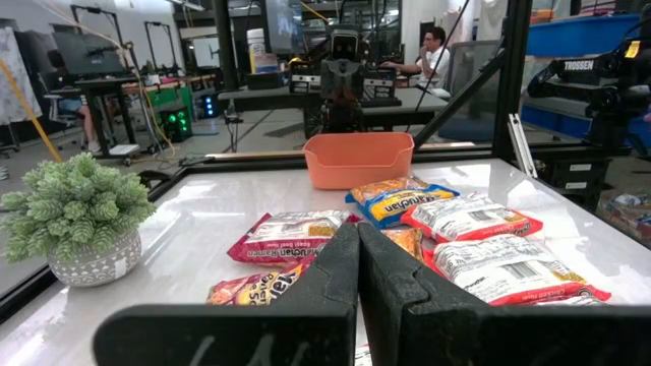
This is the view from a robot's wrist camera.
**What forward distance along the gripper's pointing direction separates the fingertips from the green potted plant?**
20.5 cm

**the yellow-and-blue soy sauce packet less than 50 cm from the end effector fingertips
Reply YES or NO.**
YES

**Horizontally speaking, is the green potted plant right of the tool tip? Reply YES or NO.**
NO

